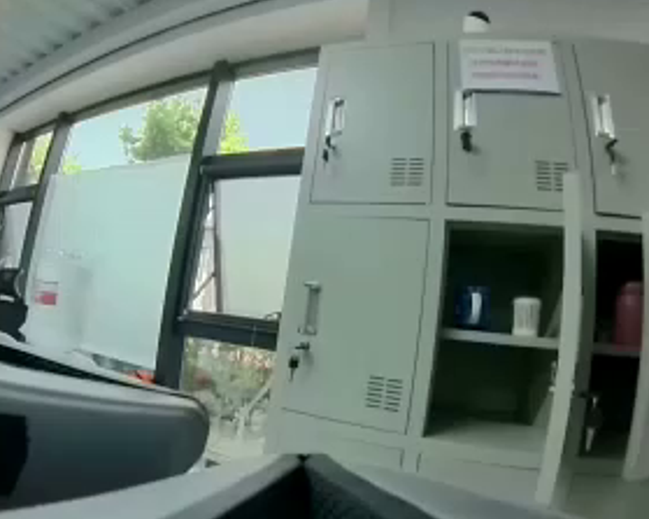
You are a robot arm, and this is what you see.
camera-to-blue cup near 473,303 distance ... 679 millimeters
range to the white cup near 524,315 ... 650 millimeters
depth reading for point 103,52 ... 2008 millimeters
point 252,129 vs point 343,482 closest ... point 343,482
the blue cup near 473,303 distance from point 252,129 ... 1602 millimeters
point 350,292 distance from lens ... 707 millimeters
